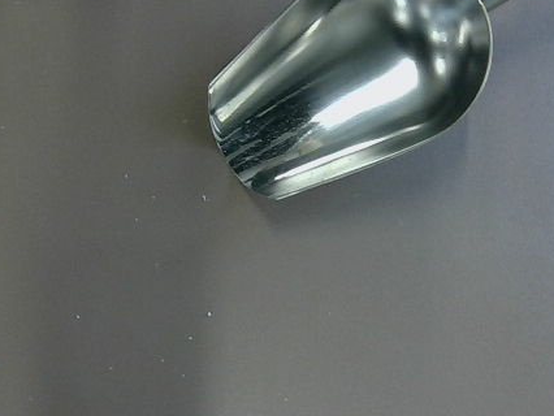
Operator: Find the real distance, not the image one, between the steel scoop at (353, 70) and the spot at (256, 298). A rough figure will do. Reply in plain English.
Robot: That's roughly 5 inches.
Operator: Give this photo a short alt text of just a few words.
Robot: Shiny metal scoop on a plain grey surface
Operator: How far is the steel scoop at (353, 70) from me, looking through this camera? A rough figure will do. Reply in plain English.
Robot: 12 inches from the camera.
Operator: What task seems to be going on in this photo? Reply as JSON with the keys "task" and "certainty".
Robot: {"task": "possibly picking up or using a metal scoop", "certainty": "low"}
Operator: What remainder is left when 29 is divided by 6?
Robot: Dividing 29 by 6 leaves a remainder of 5.
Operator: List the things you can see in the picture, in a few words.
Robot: Shiny metal scoop, grey surface, small pale specks
